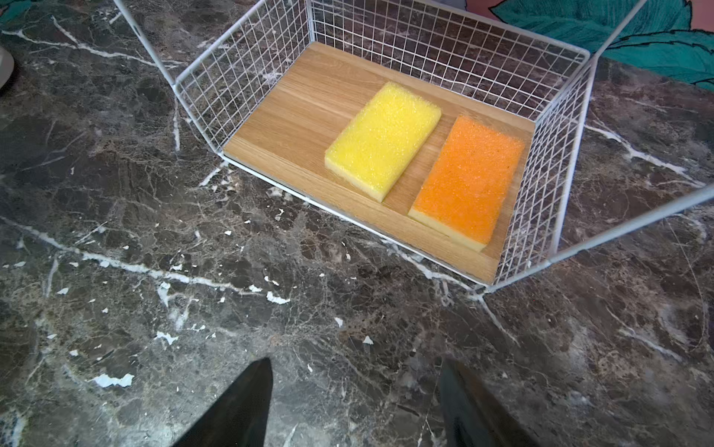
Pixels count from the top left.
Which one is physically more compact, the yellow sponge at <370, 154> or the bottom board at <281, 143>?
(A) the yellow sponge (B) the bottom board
(A) the yellow sponge
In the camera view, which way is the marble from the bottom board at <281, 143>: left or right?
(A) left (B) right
(A) left
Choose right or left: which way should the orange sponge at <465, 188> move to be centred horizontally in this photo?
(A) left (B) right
(A) left
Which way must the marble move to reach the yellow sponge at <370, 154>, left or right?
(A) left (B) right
(B) right
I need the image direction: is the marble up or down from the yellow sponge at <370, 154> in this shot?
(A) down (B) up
(A) down
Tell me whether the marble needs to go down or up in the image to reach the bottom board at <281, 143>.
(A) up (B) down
(A) up
